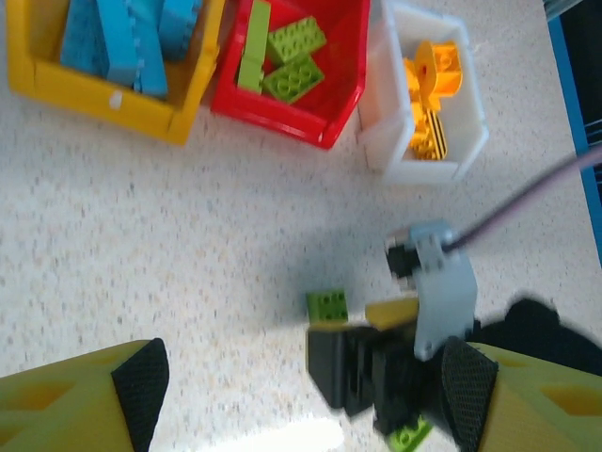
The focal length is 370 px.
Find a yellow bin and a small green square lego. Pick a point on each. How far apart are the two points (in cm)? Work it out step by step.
Yellow bin: at (113, 89), depth ≈ 26.1 cm
Small green square lego: at (327, 303), depth ≈ 33.5 cm
Gap in the image plane ≈ 23.2 cm
Depth gap = 33.5 − 26.1 = 7.4 cm
Straight-line distance = √(gap in the image plane² + depth gap²) = √(23.2² + 7.4²) = 24.4 cm
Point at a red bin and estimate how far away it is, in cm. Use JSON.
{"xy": [281, 106], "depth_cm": 32.2}
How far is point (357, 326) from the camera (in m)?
0.24
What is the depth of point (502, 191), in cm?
51.9
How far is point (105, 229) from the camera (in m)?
0.28
